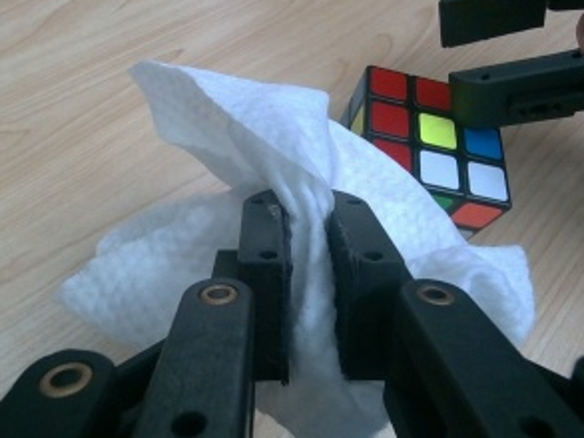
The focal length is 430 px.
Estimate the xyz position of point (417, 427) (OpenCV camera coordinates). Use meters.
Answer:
(0.019, 0.032, 0.067)

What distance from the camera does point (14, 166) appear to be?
0.184 m

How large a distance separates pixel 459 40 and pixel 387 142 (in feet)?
0.231

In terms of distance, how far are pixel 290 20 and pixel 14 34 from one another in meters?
0.155

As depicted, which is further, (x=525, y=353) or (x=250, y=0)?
(x=250, y=0)

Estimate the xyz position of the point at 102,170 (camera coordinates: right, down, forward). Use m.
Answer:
(-0.087, -0.022, 0.192)

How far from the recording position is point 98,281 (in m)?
0.120

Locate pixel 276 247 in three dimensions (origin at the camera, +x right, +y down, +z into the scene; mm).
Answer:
(-3, 6, 84)

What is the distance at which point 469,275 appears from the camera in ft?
0.308

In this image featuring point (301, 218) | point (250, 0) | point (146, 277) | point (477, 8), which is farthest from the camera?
point (250, 0)

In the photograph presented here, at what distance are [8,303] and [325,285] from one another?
5.32 inches

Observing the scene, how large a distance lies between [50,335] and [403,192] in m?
0.137

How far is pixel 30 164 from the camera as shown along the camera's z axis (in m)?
0.186

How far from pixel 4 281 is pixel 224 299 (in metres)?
0.136

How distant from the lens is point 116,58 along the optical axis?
0.223 meters

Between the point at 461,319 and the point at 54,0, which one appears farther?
the point at 54,0

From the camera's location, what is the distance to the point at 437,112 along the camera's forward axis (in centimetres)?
17.6

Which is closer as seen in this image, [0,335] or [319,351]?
[319,351]

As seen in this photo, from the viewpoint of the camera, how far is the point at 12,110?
0.196 meters

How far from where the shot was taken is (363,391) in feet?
0.277

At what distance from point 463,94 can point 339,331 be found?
0.124 m

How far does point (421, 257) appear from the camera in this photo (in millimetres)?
106

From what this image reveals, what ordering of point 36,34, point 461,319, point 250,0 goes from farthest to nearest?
1. point 250,0
2. point 36,34
3. point 461,319
